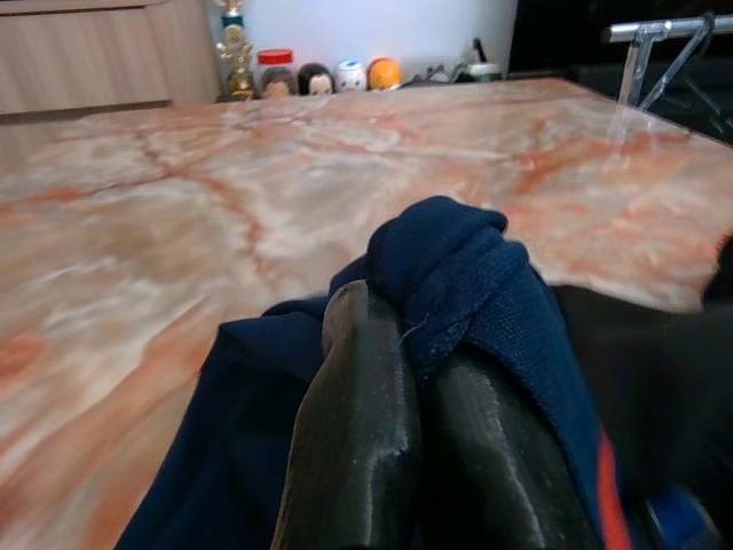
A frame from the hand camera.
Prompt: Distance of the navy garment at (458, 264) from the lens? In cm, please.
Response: 7.8 centimeters

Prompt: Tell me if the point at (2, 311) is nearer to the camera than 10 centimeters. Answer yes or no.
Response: no

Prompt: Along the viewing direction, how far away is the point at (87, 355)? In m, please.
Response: 0.277 meters

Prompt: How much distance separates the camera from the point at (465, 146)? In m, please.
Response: 0.555 meters

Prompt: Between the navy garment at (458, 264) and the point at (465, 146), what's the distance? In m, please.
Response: 0.512 meters

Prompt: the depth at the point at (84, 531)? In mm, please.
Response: 189 millimeters

